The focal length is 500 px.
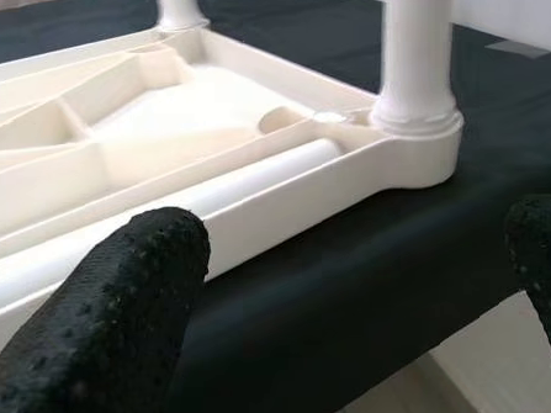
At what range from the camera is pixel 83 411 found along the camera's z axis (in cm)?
6.1

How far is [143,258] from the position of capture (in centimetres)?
7.8

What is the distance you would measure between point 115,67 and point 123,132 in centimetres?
8.8

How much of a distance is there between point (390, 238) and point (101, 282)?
0.672 ft

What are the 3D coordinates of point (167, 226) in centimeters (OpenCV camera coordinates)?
(-1.8, 0.3, 8.9)

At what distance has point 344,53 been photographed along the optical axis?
0.488m

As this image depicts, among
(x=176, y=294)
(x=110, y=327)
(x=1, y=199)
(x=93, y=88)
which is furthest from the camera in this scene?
(x=93, y=88)

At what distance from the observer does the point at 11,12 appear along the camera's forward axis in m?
0.774

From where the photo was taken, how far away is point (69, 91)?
40.2 cm

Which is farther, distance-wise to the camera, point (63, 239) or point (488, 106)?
point (488, 106)

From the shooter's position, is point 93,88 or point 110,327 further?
point 93,88

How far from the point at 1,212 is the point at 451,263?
0.826 feet

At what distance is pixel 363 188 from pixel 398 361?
0.325 feet

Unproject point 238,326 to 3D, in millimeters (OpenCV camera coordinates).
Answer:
(-16, 53, 230)

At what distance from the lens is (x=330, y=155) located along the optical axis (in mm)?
285

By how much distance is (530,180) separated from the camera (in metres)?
0.283

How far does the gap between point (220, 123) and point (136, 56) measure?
0.135 m

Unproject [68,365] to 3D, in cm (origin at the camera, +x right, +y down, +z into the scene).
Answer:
(-2.3, 1.8, 6.0)

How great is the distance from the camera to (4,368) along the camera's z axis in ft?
0.204

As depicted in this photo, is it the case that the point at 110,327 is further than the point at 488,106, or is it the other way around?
the point at 488,106

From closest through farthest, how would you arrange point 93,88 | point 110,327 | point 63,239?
point 110,327
point 63,239
point 93,88

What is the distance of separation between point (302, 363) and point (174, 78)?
307 millimetres

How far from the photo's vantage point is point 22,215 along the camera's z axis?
0.984ft
